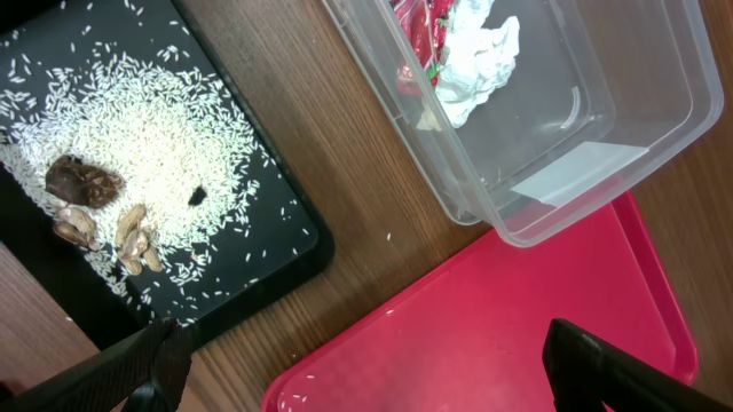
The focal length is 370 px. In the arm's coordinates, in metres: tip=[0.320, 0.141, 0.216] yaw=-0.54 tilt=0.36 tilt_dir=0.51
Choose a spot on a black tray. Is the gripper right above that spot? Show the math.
Black tray: at (108, 318)
Spot straight below the gripper: (317, 209)
Offset right in the picture ≈ -0.167 m
Offset up in the picture ≈ -0.085 m
Picture right, in the arm's axes = (cos(yaw), sin(yaw)) = (cos(-0.54), sin(-0.54)) = (0.858, -0.514)
Picture up, in the arm's axes = (-sin(yaw), cos(yaw)) = (0.514, 0.858)
Move = offset right × picture right + offset up × picture up = -0.167 × (0.858, -0.514) + (-0.085) × (0.514, 0.858) = (-0.187, 0.013) m
New position = tip + move = (0.320, 0.141) + (-0.187, 0.013) = (0.133, 0.154) m
Length of the move = √((-0.187)² + 0.013²) = 0.187 m
Lined up (within 0.02 m)? 0.187 ≥ 0.02, so no
